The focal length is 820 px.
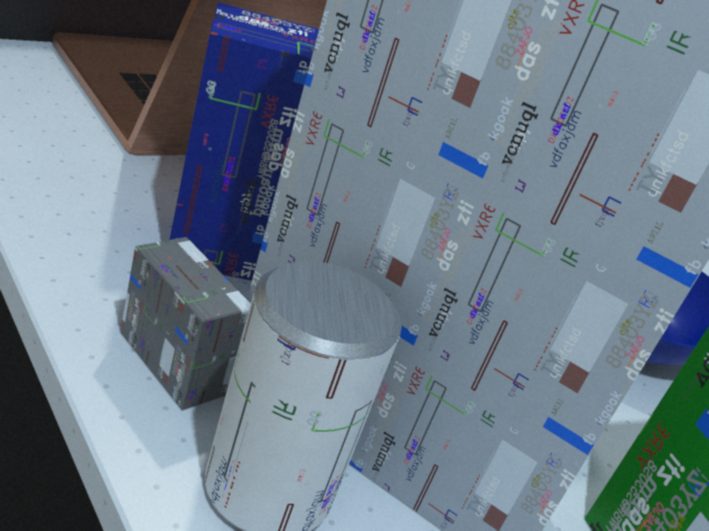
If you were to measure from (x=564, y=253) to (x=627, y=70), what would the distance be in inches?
3.07

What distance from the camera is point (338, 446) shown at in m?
0.364

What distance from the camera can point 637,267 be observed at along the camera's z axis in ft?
1.070

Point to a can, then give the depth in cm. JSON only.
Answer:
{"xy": [299, 395], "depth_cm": 34.0}

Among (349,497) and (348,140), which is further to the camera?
(349,497)

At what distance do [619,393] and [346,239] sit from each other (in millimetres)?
143

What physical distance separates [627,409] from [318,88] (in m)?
0.331

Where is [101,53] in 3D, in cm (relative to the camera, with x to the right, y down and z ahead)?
(-24.3, -20.4, 78.8)

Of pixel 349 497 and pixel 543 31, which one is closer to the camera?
pixel 543 31

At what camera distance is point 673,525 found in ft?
1.329

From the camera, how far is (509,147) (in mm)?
338

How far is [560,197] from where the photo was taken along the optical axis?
334mm

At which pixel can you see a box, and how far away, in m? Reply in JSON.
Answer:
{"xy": [240, 134], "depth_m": 0.505}

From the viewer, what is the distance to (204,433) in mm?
436

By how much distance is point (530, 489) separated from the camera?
38.8 centimetres

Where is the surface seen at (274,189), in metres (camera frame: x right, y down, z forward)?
(-0.052, -0.049, 0.527)

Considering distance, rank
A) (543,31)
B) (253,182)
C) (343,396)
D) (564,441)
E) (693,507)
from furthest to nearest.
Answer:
(253,182) → (693,507) → (564,441) → (343,396) → (543,31)

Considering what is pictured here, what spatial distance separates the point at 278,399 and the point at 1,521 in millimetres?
1005

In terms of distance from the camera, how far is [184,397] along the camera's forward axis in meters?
0.439
